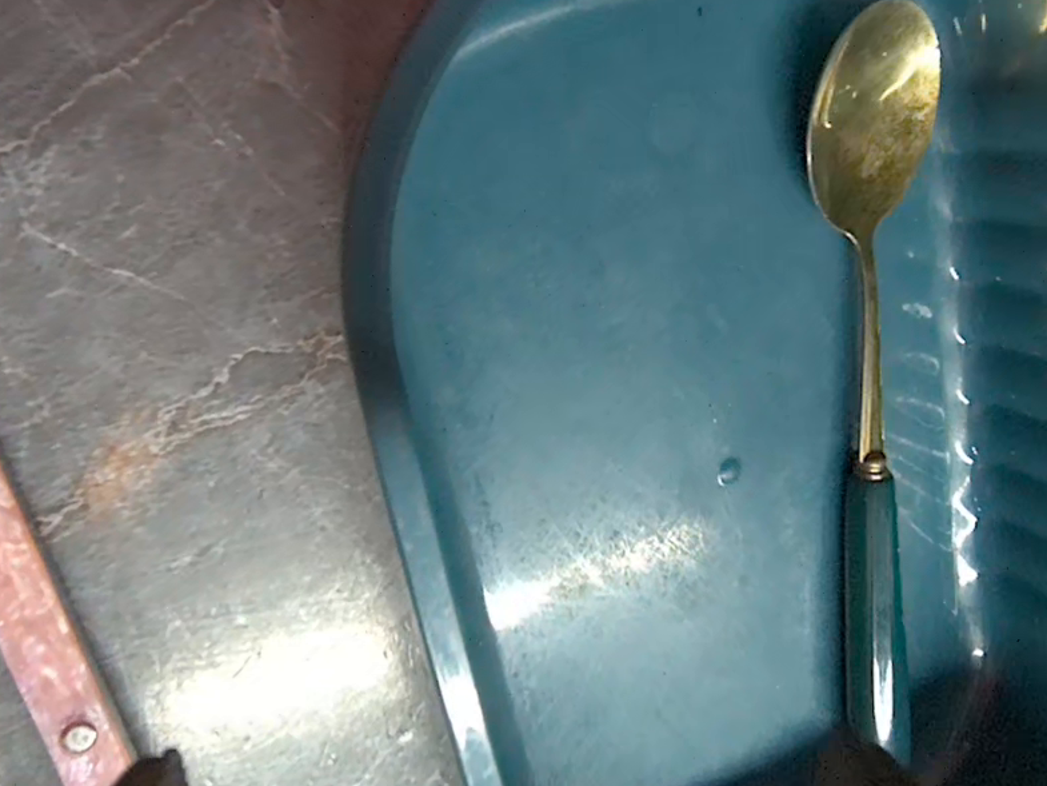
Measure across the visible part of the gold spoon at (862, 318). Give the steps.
Actual size ≈ 16.8 cm
Edges: (843, 708), (878, 2)
Size in pixels = √((878 - 843)² + (708 - 2)²) = 707 px
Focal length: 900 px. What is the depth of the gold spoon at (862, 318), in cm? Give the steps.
Depth = focal length · actual size / size in pixels = 900 · 16.8 / 707 = 21.4 cm
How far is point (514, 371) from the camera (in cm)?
19.0
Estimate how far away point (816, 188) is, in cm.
19.9
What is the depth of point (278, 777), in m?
0.190
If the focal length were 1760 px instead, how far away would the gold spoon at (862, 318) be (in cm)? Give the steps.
Depth = focal length · actual size / size in pixels = 1760 · 16.8 / 707 = 41.8 cm
